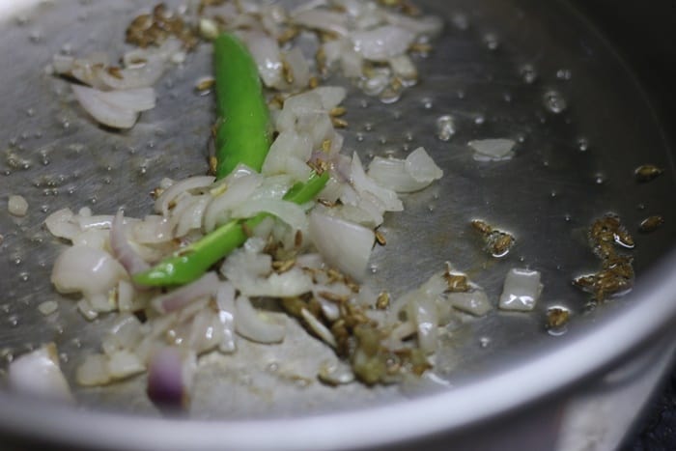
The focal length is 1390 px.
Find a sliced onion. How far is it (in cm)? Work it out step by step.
Pixel: (275, 210)
Edges: (237, 207), (305, 216)
Span in the image = sqrt((305 - 237)**2 + (216 - 207)**2) = 69 px
Physical span ~ 1.7 cm
Distance from the camera = focal length * physical span / span in the image = 1390 * 1.7 / 69 = 34.2 cm
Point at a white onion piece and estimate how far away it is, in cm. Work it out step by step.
Pixel: (278, 285)
Edges: (239, 289), (311, 281)
Span in the image = sqrt((311 - 239)**2 + (289 - 281)**2) = 72 px
Physical span ~ 1.8 cm
Distance from the camera = focal length * physical span / span in the image = 1390 * 1.8 / 72 = 34.8 cm
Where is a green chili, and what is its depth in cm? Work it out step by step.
Pixel: (219, 243)
Edges: (138, 284), (327, 178)
Span in the image = sqrt((327 - 138)**2 + (284 - 178)**2) = 217 px
Physical span ~ 5.3 cm
Distance from the camera = focal length * physical span / span in the image = 1390 * 5.3 / 217 = 33.9 cm
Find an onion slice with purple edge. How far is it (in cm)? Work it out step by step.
Pixel: (187, 294)
Edges: (154, 308), (219, 280)
Span in the image = sqrt((219 - 154)**2 + (308 - 280)**2) = 71 px
Physical span ~ 1.7 cm
Distance from the camera = focal length * physical span / span in the image = 1390 * 1.7 / 71 = 33.3 cm
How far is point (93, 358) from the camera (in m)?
0.33
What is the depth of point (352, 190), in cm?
35.8
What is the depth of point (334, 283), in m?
0.34
